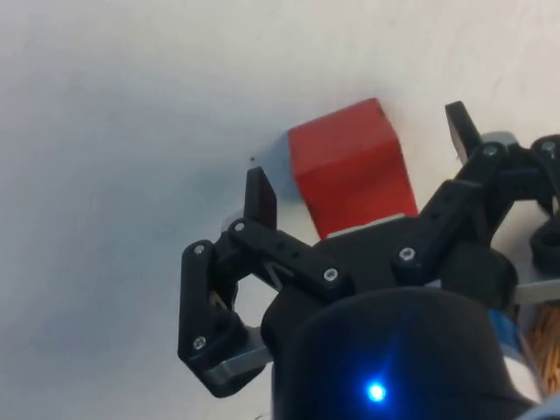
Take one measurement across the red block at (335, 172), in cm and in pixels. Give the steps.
Physical size ≈ 4.9 cm
Endpoints: (297, 183), (402, 154)
Apparent size = √((402 − 297)² + (183 − 154)²) = 109 px
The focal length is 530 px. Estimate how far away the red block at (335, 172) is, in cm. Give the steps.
Depth = focal length × physical size / apparent size = 530 × 4.9 / 109 = 23.8 cm
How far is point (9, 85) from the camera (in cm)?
26.7
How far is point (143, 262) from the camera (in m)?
0.329
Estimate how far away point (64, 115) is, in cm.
27.6
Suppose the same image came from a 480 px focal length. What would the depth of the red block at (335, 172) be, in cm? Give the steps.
Depth = focal length × physical size / apparent size = 480 × 4.9 / 109 = 21.6 cm
